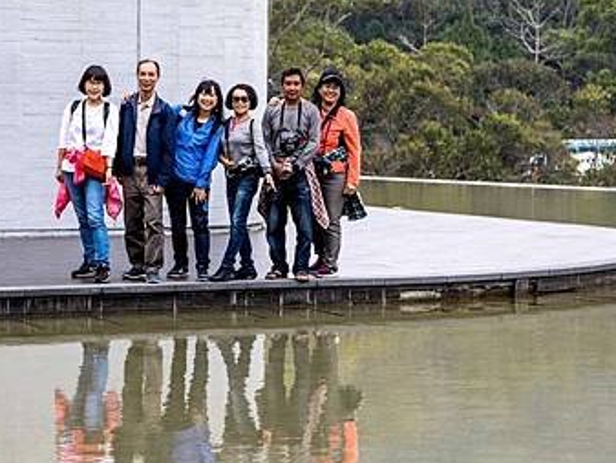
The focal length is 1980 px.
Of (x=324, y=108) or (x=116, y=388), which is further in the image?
(x=324, y=108)

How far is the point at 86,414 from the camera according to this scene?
902 cm

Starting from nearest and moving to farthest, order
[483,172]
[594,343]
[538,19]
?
[594,343] → [483,172] → [538,19]

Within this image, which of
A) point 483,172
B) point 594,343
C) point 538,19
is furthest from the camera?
point 538,19

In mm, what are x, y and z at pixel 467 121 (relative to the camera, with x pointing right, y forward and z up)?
(3891, 48665, 2684)

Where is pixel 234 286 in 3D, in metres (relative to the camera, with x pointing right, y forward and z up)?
(-0.50, 13.46, -0.37)

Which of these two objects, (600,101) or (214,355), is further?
(600,101)

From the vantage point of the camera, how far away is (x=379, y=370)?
10.7 m

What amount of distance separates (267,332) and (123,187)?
5.50 ft

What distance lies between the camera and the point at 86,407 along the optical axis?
924 centimetres

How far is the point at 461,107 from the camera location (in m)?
48.5

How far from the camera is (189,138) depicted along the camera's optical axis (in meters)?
13.1

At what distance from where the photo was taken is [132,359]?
36.0 ft

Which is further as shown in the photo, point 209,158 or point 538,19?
point 538,19

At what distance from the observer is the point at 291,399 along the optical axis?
9.64 metres

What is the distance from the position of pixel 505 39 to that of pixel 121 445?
49.6m

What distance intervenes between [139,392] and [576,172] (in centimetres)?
3689

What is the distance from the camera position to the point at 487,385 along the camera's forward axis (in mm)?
10176

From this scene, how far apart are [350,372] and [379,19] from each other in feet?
156

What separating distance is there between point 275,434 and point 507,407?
1377mm

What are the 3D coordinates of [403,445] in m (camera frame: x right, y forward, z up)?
(0.40, 8.29, -0.90)

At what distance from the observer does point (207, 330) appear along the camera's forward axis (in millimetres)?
12450

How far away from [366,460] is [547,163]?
3898 cm
